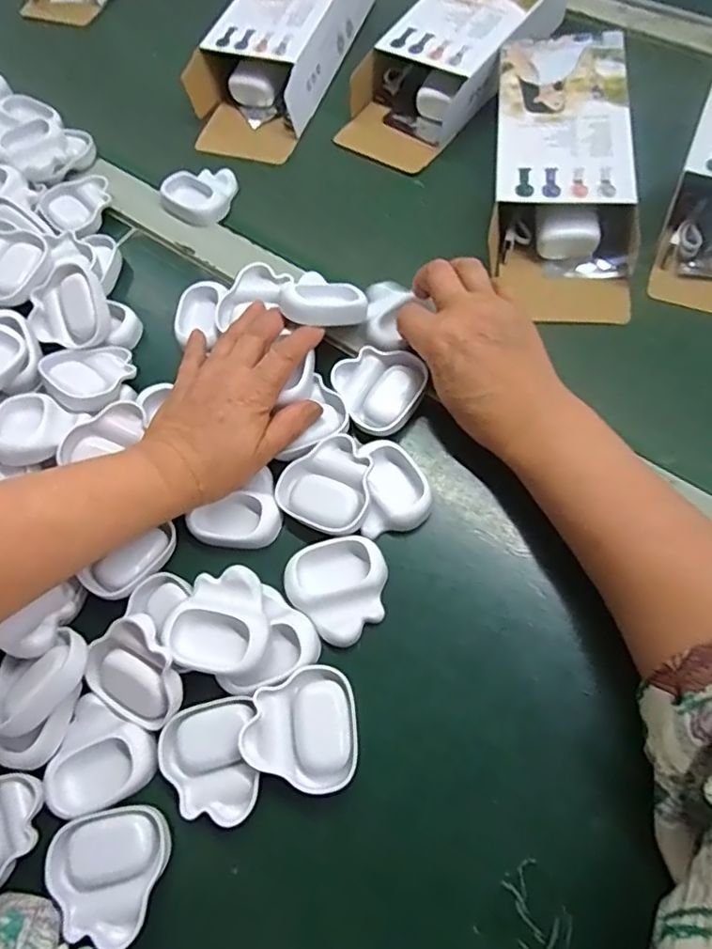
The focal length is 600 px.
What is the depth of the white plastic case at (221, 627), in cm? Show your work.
Opposite edges: (229, 567), (228, 676)
Real span ≈ 6.4 cm
Span in pixels = √((229 − 228)² + (676 − 567)²) = 109 px
Depth = focal length × real span / span in pixels = 600 × 6.4 / 109 = 35.2 cm
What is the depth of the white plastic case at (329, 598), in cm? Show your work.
Opposite edges: (340, 537), (340, 647)
Real span ≈ 6.8 cm
Span in pixels = 647 − 537 = 110 px
Depth = focal length × real span / span in pixels = 600 × 6.8 / 110 = 37.1 cm
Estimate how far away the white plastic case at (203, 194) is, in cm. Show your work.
Opposite edges: (159, 191), (238, 191)
Real span ≈ 7.0 cm
Span in pixels = 238 − 159 = 79 px
Depth = focal length × real span / span in pixels = 600 × 7.0 / 79 = 53.2 cm
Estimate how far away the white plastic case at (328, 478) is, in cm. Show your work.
Opposite edges: (334, 435), (334, 536)
Real span ≈ 6.6 cm
Span in pixels = 536 − 435 = 101 px
Depth = focal length × real span / span in pixels = 600 × 6.6 / 101 = 39.2 cm
